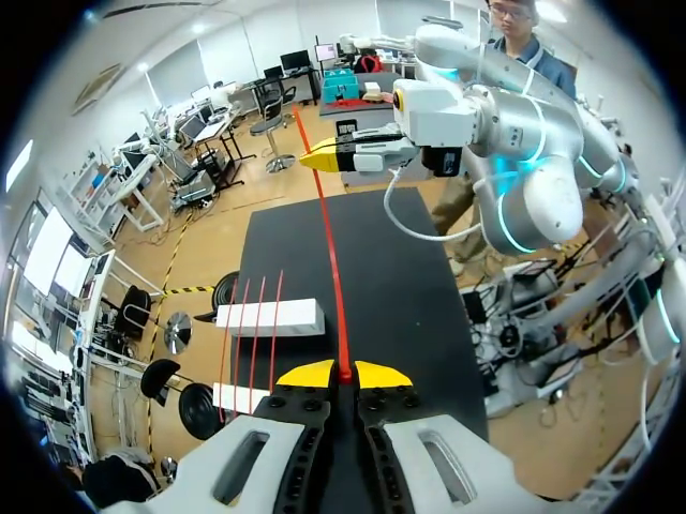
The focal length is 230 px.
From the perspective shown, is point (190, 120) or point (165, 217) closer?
point (190, 120)

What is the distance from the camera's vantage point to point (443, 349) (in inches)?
20.97

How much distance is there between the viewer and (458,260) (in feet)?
4.86

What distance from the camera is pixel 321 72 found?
10.103ft

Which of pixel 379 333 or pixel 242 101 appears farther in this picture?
pixel 242 101

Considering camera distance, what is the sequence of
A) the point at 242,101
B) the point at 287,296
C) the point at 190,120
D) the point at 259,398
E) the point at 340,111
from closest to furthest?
the point at 259,398
the point at 287,296
the point at 340,111
the point at 190,120
the point at 242,101

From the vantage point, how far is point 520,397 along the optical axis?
33.90 inches

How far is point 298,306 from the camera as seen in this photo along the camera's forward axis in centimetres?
52.4

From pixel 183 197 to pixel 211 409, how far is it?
243.2 cm

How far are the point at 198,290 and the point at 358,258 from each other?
1.64m

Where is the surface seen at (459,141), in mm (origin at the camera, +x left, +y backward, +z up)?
(-116, -192, 129)

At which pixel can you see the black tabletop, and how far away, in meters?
(407, 289), 0.634 meters

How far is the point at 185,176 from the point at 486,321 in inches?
127.27

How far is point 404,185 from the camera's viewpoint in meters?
1.95

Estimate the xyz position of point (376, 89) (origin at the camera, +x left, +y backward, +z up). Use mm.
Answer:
(-245, -1500, 1500)

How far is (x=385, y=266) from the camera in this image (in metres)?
0.68

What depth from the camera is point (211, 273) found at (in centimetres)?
172.3

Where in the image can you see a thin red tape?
(333, 268)

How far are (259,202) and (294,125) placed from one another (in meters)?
1.83
